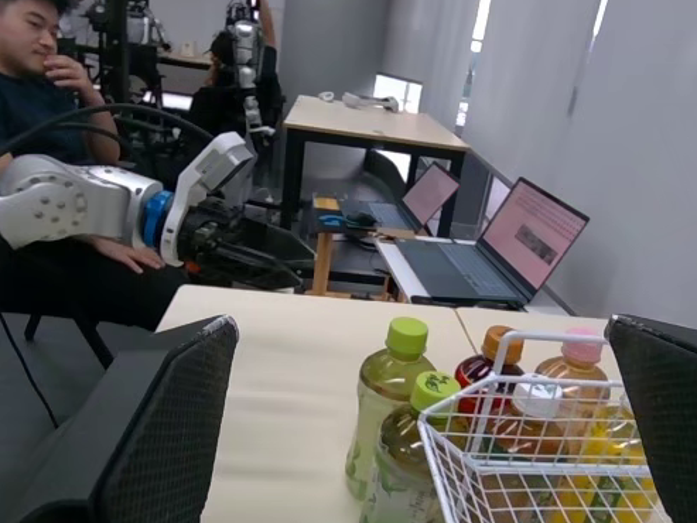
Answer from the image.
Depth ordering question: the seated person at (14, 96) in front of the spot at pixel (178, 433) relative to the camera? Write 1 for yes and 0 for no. 0
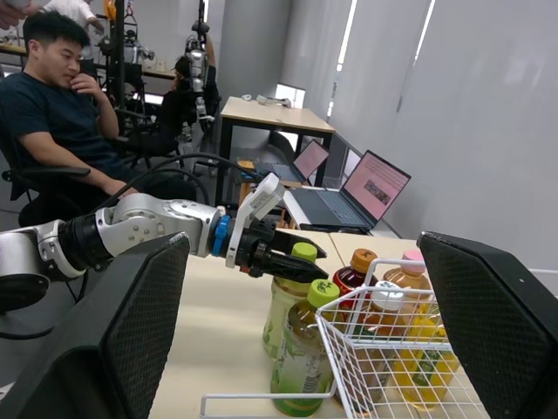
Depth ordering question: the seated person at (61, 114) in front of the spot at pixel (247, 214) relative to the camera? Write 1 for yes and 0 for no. 0
